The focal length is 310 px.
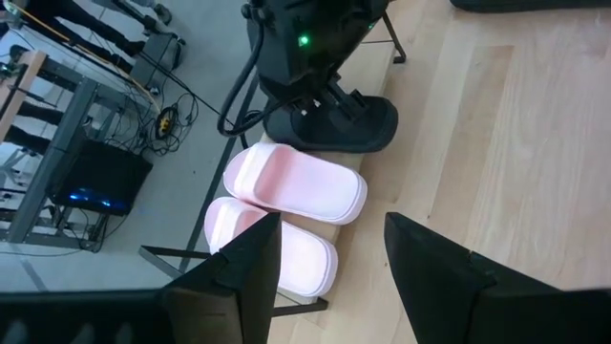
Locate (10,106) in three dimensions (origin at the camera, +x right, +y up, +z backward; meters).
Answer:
(-1.822, 0.417, -1.878)

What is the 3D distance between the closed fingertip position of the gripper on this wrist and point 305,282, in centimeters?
29.1

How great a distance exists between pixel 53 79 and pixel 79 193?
833 mm

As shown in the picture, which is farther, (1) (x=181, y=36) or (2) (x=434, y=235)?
(1) (x=181, y=36)

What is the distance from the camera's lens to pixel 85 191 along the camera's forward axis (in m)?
2.108

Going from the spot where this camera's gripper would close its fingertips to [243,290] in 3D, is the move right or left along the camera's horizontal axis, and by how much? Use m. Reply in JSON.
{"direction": "left", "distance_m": 0.023}

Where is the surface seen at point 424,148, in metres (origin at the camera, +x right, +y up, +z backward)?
(0.166, 0.037, -0.439)

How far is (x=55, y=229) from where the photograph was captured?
234.6 cm

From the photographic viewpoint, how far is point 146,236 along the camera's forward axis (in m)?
2.154

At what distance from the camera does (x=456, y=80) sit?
44.5cm

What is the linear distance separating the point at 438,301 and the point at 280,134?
1.352ft

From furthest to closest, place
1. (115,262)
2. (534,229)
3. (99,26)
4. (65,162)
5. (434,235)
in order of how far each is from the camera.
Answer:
1. (99,26)
2. (115,262)
3. (65,162)
4. (534,229)
5. (434,235)

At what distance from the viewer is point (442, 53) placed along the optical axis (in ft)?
1.543

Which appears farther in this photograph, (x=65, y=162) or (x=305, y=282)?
(x=65, y=162)

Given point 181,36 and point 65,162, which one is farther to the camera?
point 181,36

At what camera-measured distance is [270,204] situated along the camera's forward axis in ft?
1.435

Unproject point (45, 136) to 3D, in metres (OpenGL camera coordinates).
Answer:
(-1.890, 0.276, -2.198)

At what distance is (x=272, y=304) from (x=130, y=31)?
3.744 metres

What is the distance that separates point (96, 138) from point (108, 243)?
81.4cm

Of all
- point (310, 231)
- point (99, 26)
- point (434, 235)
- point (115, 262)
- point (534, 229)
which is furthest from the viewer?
point (99, 26)

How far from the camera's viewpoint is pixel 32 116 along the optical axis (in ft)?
6.730

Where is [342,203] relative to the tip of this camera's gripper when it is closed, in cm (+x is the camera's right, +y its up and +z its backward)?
(3.3, -1.6, -27.8)

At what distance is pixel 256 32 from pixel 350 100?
0.161 metres

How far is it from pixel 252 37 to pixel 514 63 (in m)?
0.356

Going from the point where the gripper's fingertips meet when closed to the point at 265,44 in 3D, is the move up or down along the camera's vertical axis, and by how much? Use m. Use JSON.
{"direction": "up", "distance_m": 0.130}

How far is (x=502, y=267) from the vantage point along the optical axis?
0.221 ft

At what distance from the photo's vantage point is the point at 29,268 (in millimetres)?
2937
